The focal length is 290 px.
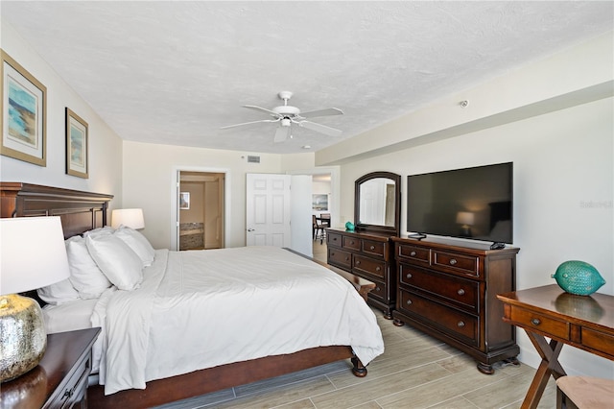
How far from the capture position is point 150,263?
295 cm

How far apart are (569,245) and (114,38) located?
3.69 m

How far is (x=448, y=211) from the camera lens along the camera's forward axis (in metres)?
3.09

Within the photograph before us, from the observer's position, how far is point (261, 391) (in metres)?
2.24

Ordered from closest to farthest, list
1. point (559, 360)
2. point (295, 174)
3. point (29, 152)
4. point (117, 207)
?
point (29, 152) < point (559, 360) < point (117, 207) < point (295, 174)

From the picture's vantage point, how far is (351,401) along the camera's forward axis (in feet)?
6.95

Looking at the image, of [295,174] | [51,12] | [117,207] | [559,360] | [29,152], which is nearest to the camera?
[51,12]

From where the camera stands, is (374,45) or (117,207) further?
(117,207)

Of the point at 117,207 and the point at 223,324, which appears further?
the point at 117,207

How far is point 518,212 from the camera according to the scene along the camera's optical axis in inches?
107

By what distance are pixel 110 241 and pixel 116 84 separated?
4.76ft

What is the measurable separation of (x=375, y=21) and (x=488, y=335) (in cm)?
261

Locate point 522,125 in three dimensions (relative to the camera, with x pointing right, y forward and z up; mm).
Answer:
(1966, 2689, 723)

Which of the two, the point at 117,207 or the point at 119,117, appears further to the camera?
the point at 117,207

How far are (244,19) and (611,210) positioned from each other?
2.85 metres

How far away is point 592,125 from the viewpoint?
2252 mm

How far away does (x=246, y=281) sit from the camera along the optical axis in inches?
91.2

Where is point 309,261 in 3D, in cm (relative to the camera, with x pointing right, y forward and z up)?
(3, 317, -61)

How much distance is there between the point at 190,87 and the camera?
8.93 ft

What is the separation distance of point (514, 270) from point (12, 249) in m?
3.42

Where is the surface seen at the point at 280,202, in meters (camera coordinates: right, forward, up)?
(-0.53, 5.88, 0.05)

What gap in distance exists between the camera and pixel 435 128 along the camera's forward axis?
309cm

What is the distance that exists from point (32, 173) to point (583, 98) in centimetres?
400
